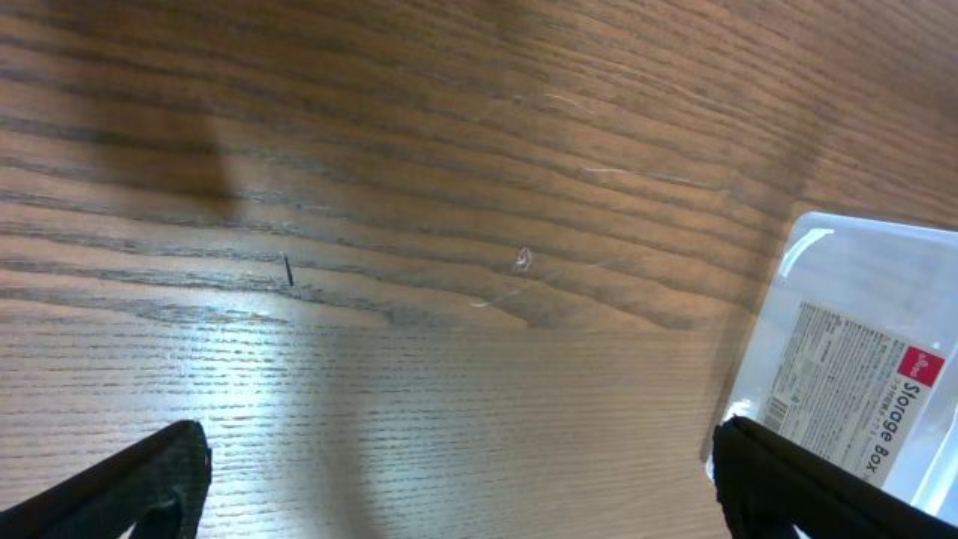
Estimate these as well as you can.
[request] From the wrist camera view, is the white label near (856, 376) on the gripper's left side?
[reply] no
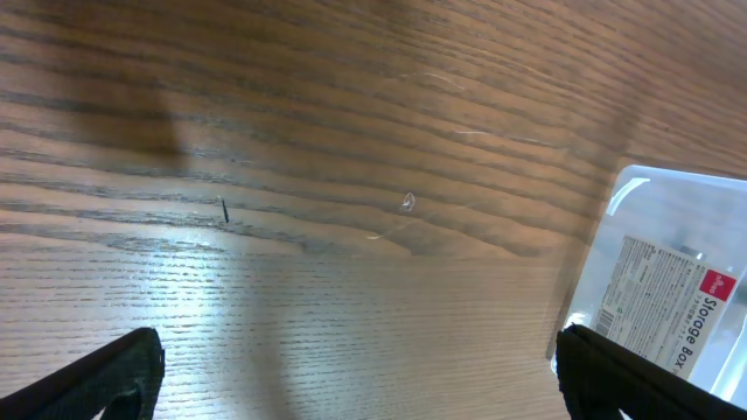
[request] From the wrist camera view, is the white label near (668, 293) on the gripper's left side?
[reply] no
